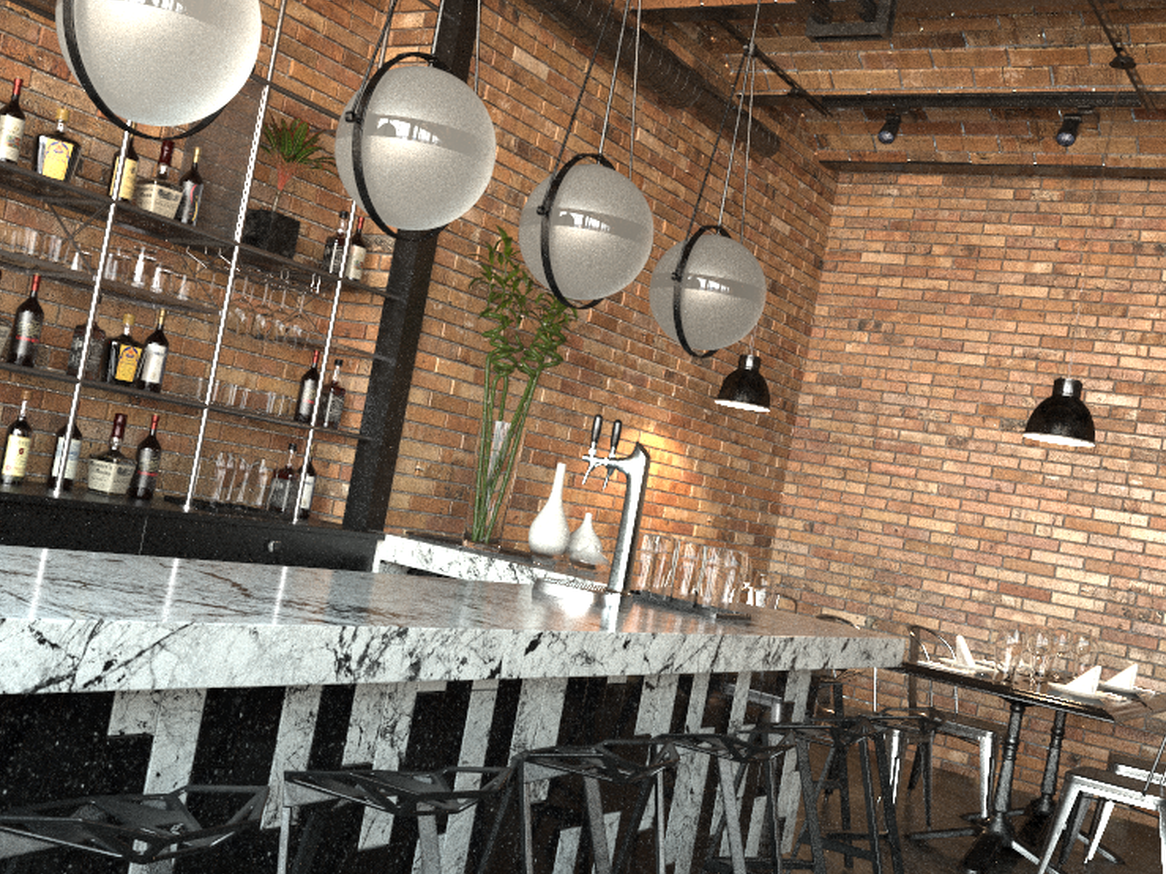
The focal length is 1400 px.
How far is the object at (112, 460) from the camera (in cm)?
470.7
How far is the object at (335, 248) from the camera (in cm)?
550.0
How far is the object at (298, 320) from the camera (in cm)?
524.3
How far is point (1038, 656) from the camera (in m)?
5.868
